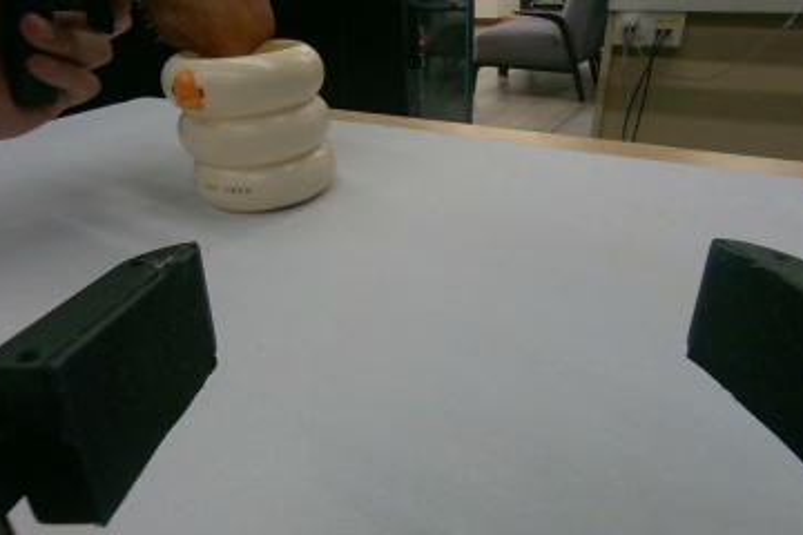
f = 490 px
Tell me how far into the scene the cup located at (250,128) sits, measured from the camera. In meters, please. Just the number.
0.301
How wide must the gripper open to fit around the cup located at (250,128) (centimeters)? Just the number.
9.8
